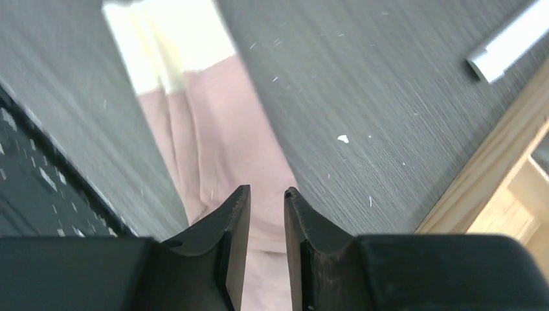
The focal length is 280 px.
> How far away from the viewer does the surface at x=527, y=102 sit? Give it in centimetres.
28.2cm.
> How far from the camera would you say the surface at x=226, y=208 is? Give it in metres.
0.108m.
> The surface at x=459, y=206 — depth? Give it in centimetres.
25.3cm.
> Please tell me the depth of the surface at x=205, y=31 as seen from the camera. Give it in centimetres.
22.8cm.
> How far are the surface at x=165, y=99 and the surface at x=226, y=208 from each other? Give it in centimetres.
14.8cm.
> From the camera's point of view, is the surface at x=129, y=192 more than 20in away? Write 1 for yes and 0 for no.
0
